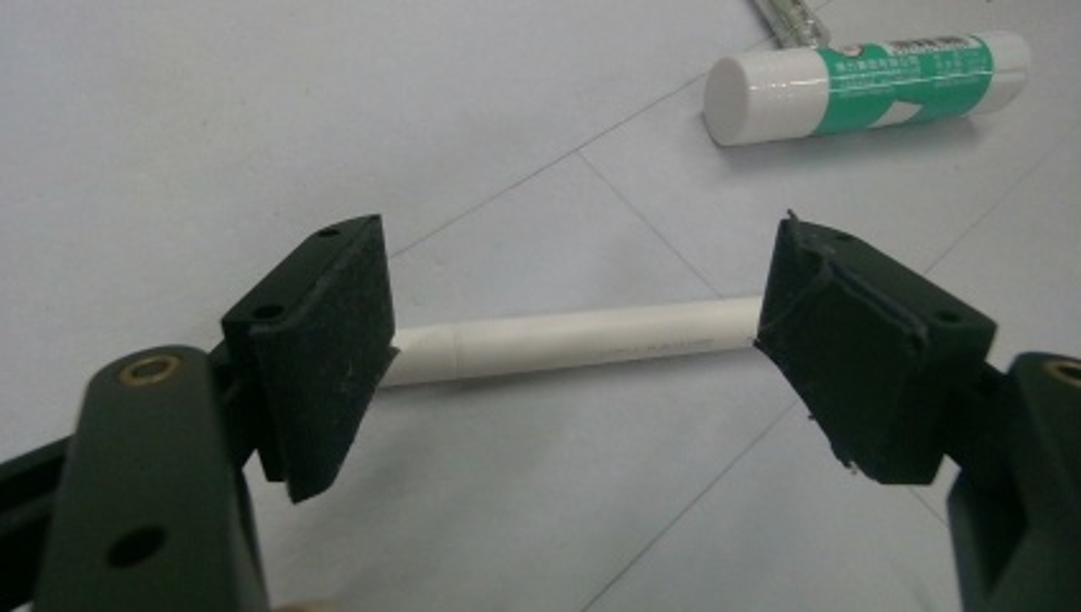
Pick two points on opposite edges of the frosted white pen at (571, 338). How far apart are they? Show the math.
Actual size: about 1.2 cm
Edges: (569, 314), (574, 365)
Size in pixels = sqrt((574 - 569)^2 + (365 - 314)^2) = 51 px
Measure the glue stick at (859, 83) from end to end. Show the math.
Actual size: about 9.8 cm
Edges: (705, 103), (1029, 63)
Size in pixels = sqrt((1029 - 705)^2 + (103 - 63)^2) = 326 px
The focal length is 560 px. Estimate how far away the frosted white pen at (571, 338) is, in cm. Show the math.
Distance = focal length * actual size / size in pixels = 560 * 1.2 / 51 = 13.2 cm
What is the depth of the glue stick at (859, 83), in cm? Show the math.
Distance = focal length * actual size / size in pixels = 560 * 9.8 / 326 = 16.8 cm
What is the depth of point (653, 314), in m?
0.136
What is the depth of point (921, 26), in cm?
20.7
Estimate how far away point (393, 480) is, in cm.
12.1
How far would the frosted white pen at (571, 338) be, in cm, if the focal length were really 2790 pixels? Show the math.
Distance = focal length * actual size / size in pixels = 2790 * 1.2 / 51 = 65.6 cm
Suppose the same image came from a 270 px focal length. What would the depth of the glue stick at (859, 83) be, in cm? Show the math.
Distance = focal length * actual size / size in pixels = 270 * 9.8 / 326 = 8.1 cm
